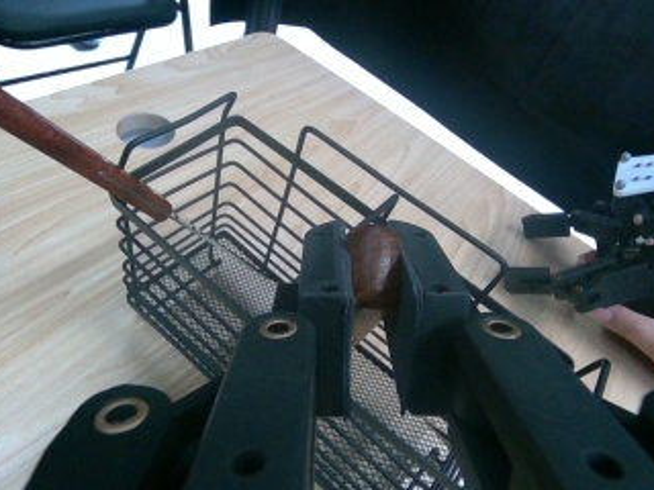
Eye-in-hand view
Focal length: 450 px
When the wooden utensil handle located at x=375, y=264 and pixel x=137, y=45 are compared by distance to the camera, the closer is the wooden utensil handle located at x=375, y=264.
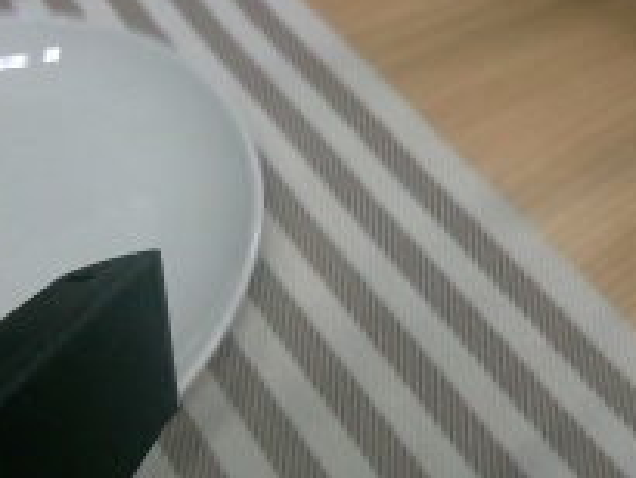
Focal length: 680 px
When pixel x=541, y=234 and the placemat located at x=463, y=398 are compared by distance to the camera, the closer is the placemat located at x=463, y=398.
